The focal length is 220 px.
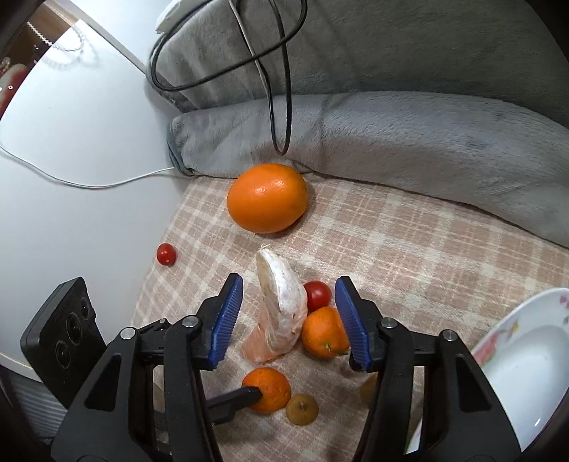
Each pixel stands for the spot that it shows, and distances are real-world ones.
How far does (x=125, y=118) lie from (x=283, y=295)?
359mm

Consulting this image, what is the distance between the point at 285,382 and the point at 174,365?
121 mm

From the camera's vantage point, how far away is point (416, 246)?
5.88 inches

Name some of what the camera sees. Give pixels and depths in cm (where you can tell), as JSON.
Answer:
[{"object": "floral plate", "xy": [526, 359]}, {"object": "white wall", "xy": [71, 142]}, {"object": "folded grey fleece blanket", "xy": [409, 135], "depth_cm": 12.6}]

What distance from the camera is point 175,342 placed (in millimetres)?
62

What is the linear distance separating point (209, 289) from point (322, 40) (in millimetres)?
271

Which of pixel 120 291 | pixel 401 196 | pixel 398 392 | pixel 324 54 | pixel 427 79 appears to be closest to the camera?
pixel 398 392

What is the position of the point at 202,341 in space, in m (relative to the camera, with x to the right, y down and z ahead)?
(-0.031, 0.043, 0.068)

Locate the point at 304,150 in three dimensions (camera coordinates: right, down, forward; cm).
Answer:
(1.7, -6.8, 19.5)

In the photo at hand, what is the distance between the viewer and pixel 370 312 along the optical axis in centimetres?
8.2

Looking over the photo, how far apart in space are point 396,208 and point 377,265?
2.03 inches

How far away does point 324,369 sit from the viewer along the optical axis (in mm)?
143

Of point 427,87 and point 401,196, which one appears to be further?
point 401,196

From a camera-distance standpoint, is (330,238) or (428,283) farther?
(330,238)

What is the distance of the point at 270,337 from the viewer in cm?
14.0

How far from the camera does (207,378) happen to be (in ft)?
0.597

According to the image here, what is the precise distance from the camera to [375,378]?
11.0 cm

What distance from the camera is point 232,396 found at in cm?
10.0
